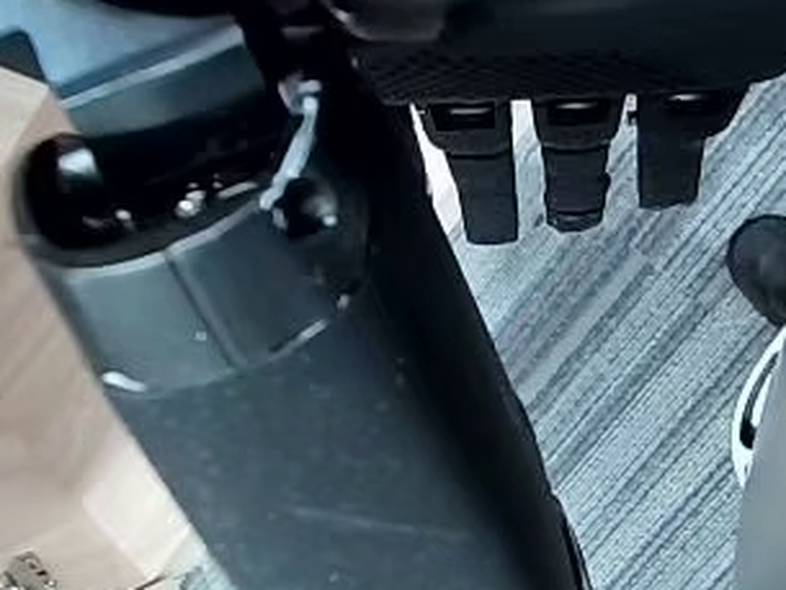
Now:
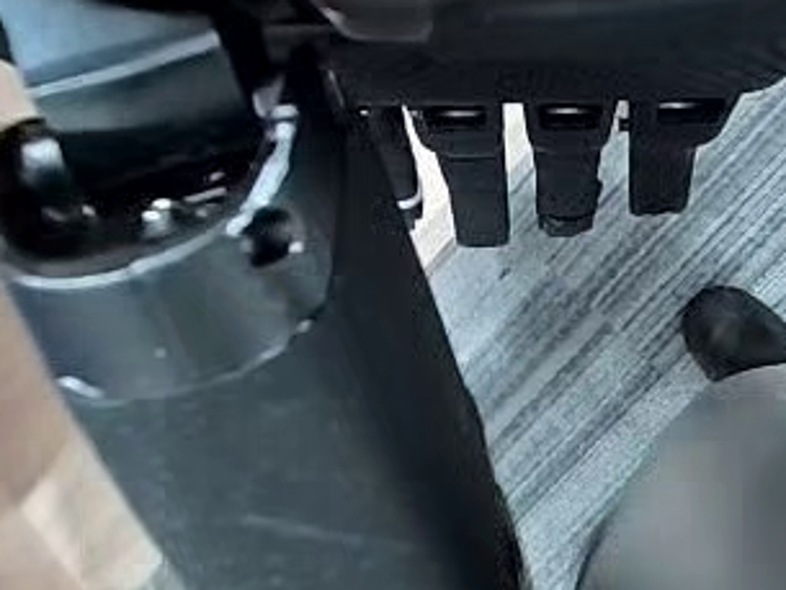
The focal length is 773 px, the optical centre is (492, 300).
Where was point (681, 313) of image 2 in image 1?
[725, 245]
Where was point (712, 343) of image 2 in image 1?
[760, 274]
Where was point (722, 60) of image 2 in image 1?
on the gripper
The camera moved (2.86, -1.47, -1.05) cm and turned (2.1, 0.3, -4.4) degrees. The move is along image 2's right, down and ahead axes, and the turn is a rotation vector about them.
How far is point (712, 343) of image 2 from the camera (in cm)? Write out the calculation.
Match in image 1: (760, 274)
Lens distortion: small
Corrected for the turn = (760, 274) rotated by (-2.1, -0.3, 4.4) degrees = (756, 323)
Shift in x = 756 - 712 = 44 px
Pixels from centre = 756 - 492 = 264 px
Depth = (focal length * move right - pixels from centre * move ahead) / shift = (773 * 2.86 - 264 * (-1.05)) / 44 = (2210.78 - (-277.2)) / 44 = 2487.98 / 44 = 56.5 cm
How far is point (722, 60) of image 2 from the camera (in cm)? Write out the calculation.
Match in image 1: it moves with the camera, so can't triangulate
Depth by eye ≈ 7.3 cm
